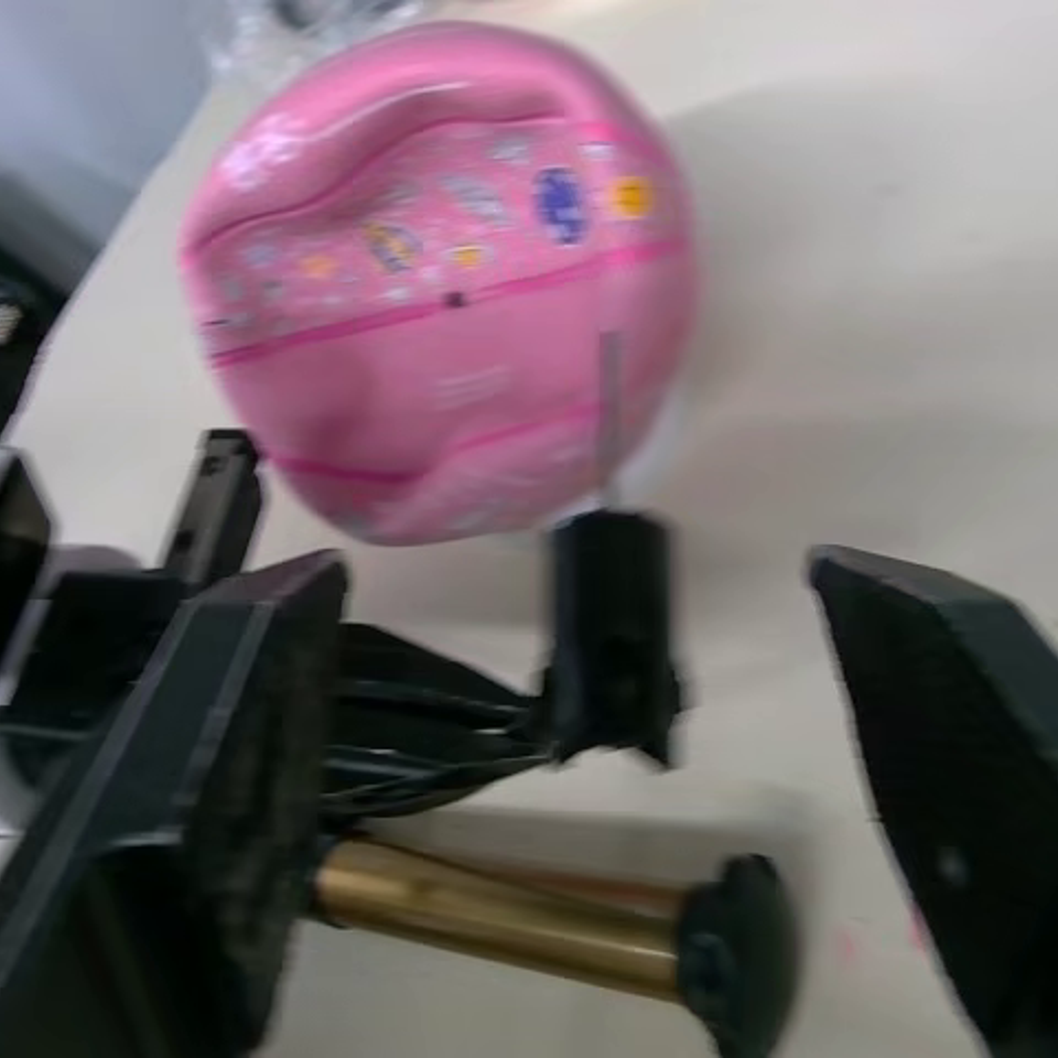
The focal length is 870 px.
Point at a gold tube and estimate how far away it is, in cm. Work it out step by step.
Position in the image: (378, 887)
Opposite edges: (492, 960), (510, 883)
Size in pixels = sqrt((510 - 492)^2 + (960 - 883)^2) = 79 px
Actual size ≈ 2.1 cm
Depth = focal length * actual size / size in pixels = 870 * 2.1 / 79 = 23.1 cm
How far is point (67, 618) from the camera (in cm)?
16.5
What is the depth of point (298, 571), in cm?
9.0
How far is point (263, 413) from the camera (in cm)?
29.4
